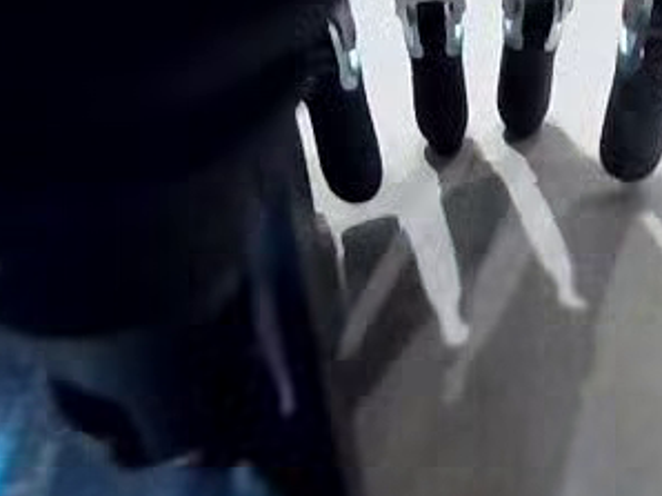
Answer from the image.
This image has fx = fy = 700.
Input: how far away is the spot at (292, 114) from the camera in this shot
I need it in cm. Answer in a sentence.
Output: From the viewpoint of this photo, the spot at (292, 114) is 7.1 centimeters away.
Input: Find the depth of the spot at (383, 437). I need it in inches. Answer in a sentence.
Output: The camera sees the spot at (383, 437) at a depth of 4.9 inches.
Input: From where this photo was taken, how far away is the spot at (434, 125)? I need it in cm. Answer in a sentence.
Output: The estimated depth of the spot at (434, 125) from the camera is 14.8 centimeters.
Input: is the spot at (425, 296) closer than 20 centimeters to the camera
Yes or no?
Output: yes
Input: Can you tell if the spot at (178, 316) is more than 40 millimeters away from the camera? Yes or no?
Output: yes
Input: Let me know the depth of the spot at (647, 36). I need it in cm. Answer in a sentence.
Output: From where the picture was taken, the spot at (647, 36) is about 11.5 centimeters away.
